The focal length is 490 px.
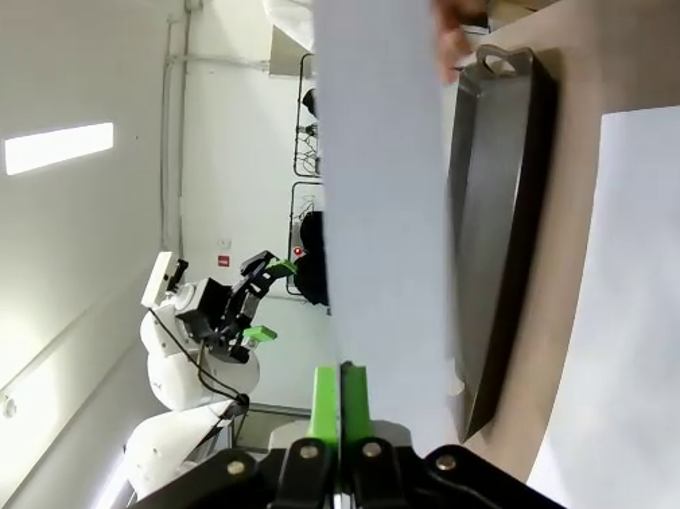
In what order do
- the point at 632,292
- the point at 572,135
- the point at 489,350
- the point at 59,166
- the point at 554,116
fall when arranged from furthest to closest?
the point at 59,166 → the point at 489,350 → the point at 554,116 → the point at 572,135 → the point at 632,292

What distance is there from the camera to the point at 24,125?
210.6 cm

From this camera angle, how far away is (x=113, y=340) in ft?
11.16

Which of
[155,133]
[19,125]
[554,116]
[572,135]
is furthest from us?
[155,133]

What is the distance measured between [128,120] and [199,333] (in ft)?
10.75

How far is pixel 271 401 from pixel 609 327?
5.37 meters

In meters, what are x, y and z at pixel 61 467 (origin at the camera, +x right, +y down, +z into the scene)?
(-1.808, 1.394, 2.584)

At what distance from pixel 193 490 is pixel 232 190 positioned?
180.56 inches

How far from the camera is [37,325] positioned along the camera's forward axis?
2.40 m

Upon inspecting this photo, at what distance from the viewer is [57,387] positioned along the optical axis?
2568mm

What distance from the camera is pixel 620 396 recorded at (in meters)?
0.24

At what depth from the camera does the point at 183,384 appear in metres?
0.67

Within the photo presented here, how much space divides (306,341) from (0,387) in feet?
10.84

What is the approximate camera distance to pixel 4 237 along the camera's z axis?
2054 mm

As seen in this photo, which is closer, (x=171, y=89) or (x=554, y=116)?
(x=554, y=116)

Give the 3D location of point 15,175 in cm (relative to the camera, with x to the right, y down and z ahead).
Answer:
(-167.2, -40.1, 209.3)

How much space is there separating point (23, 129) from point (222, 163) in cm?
241.8

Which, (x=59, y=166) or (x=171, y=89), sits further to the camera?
(x=171, y=89)

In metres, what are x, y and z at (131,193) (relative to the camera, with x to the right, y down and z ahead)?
(-1.660, -0.484, 3.608)

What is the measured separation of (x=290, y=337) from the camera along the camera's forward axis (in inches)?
197.47

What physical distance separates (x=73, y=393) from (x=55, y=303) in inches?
25.04

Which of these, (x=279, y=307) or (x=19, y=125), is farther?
(x=279, y=307)

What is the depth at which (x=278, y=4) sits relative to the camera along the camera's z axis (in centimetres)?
181.8
